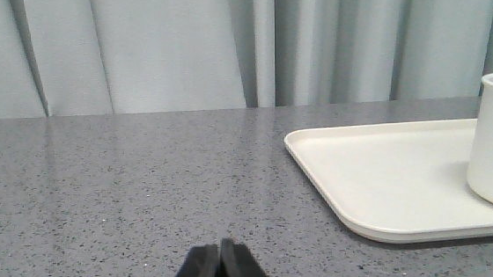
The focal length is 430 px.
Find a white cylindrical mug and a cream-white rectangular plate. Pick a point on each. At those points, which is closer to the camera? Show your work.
White cylindrical mug: at (484, 158), depth ≈ 31.5 cm
Cream-white rectangular plate: at (390, 179), depth ≈ 37.1 cm
Depths: 31.5 < 37.1
Answer: white cylindrical mug
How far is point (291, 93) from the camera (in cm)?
63.1
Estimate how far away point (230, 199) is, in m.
0.348
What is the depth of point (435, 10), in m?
0.595
